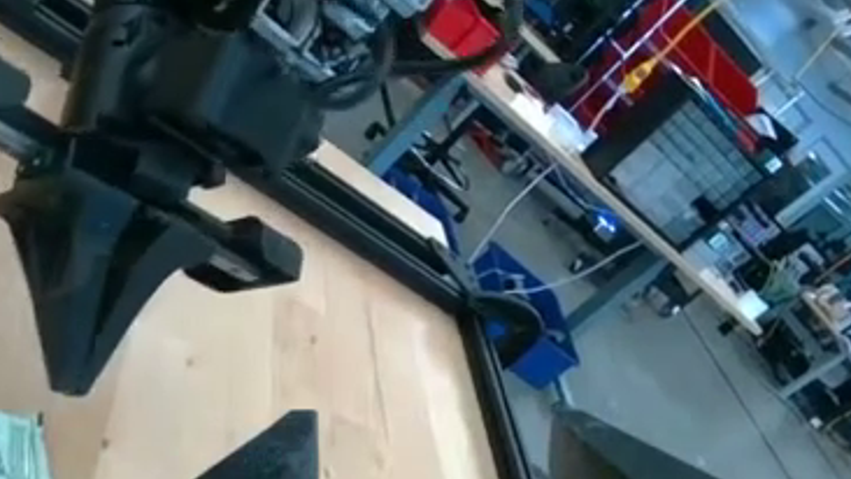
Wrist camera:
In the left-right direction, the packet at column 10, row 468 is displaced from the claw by 15 cm left.
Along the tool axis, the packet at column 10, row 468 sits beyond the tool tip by 16 cm.
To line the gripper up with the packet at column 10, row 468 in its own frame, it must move 11 cm down.
